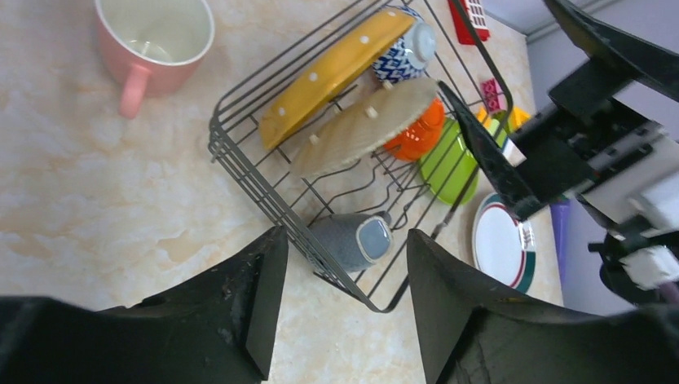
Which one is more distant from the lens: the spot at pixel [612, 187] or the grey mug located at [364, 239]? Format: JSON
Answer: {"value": "grey mug located at [364, 239]"}
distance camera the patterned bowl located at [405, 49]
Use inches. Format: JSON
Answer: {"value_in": 18.3}
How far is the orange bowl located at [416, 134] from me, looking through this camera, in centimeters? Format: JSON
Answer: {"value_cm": 46.6}
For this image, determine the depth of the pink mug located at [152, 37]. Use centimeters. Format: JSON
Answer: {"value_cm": 33.8}
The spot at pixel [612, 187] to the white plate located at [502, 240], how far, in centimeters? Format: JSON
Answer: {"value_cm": 44.3}
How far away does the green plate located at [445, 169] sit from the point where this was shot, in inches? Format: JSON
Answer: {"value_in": 23.1}
